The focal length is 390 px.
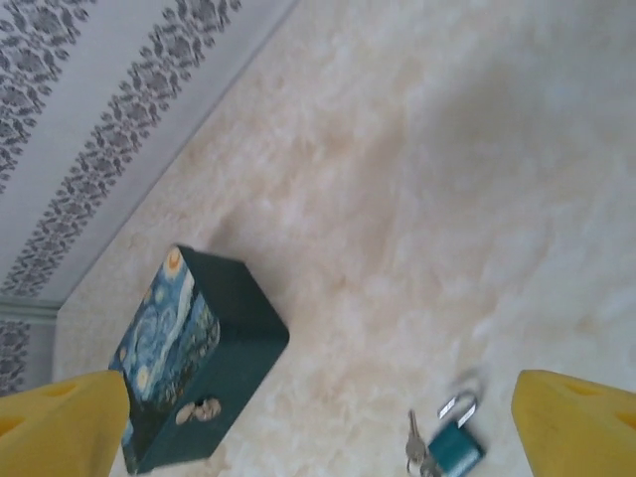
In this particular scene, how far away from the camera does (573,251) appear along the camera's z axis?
0.211 m

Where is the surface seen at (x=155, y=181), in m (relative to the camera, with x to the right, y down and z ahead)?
(-0.264, -0.100, 0.633)

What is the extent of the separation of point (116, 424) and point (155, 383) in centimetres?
27.4

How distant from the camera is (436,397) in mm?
244

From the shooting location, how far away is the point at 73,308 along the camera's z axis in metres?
0.775

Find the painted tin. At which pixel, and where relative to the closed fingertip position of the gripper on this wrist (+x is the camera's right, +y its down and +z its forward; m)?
(199, 363), offset (-0.092, 0.057, 0.205)

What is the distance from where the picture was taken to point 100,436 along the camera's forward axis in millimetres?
84

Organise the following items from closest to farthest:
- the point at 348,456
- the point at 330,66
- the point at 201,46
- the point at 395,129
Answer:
the point at 348,456, the point at 395,129, the point at 330,66, the point at 201,46

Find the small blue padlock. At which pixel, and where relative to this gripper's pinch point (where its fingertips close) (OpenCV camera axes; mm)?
(455, 449), offset (78, 83, 128)

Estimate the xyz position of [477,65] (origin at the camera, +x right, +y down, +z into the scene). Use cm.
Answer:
(11.4, -12.7, 27.8)

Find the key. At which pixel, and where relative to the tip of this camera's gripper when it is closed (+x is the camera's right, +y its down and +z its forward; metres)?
(414, 447), offset (0.060, 0.094, 0.152)

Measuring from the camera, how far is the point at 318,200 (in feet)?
1.174

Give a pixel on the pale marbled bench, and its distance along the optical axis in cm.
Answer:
(447, 199), 27.0 cm

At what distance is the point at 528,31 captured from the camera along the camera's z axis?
0.257 m

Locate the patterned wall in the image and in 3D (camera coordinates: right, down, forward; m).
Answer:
[79,119], at (-0.337, -0.174, 0.547)

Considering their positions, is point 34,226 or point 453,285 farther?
point 34,226

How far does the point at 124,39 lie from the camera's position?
1.574 ft

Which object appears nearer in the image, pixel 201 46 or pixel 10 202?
pixel 201 46

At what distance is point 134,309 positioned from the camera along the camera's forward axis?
0.574 meters

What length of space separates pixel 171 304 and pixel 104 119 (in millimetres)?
359

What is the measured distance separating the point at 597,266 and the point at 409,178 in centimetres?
13.6

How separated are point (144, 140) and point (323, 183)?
381 mm
